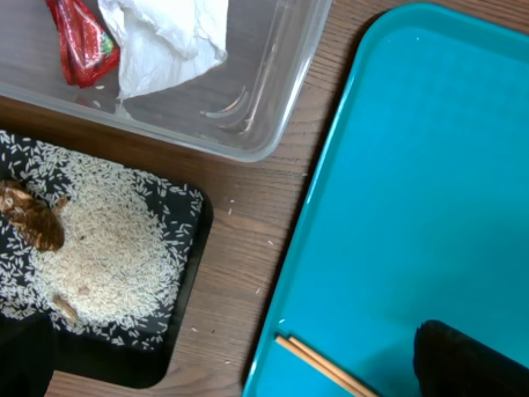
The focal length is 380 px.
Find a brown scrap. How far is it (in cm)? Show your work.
Pixel: (34, 221)
Edge pixels: (15, 228), (41, 203)
Apparent span = √((41 - 15)² + (228 - 203)²) = 36 px
True span ≈ 2.8 cm
Depth = focal length × true span / apparent span = 380 × 2.8 / 36 = 29.6 cm
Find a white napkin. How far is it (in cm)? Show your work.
Pixel: (164, 24)
Edge pixels: (119, 45), (225, 45)
Apparent span = 225 - 119 = 106 px
True span ≈ 7.7 cm
Depth = focal length × true span / apparent span = 380 × 7.7 / 106 = 27.6 cm
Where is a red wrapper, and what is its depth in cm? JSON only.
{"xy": [90, 51], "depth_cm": 27.6}
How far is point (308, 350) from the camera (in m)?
0.361
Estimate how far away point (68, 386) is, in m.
0.366
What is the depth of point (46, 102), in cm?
27.4
